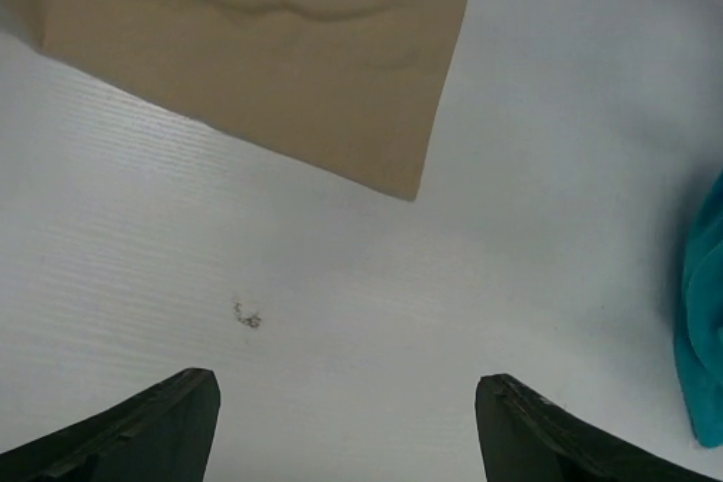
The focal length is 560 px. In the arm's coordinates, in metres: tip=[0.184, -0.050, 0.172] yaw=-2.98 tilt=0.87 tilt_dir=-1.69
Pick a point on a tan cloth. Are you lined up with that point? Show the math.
Tan cloth: at (316, 64)
Spot straight below the gripper: (262, 333)
Gap right in the picture: about 0.029 m
Gap up in the picture: about 0.147 m
Picture right, in the arm's axes = (cos(yaw), sin(yaw)) = (cos(-2.98), sin(-2.98)) = (-0.987, -0.161)
Picture up, in the arm's axes = (-sin(yaw), cos(yaw)) = (0.161, -0.987)
Move = gap right * picture right + gap up * picture up = 0.029 * (-0.987, -0.161) + 0.147 * (0.161, -0.987) = (-0.005, -0.150) m
New position = tip + move = (0.184, -0.050) + (-0.005, -0.150) = (0.179, -0.200) m
Length of the move = sqrt((-0.005)^2 + (-0.150)^2) = 0.150 m
Lined up (within 0.02 m)? 0.150 >= 0.02, so no
